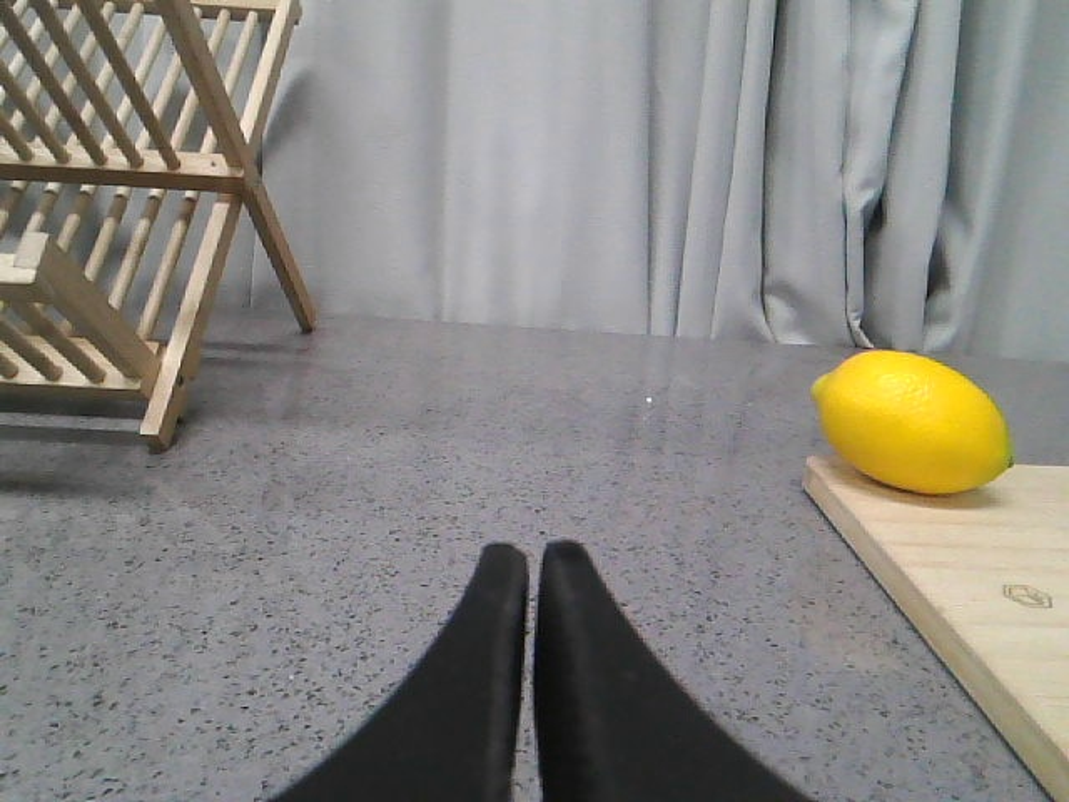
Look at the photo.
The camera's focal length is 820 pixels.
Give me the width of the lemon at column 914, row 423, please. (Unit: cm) 6.3 cm
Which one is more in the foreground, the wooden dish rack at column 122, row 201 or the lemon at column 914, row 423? the lemon
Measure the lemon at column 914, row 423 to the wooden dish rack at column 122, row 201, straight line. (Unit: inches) 19.3 in
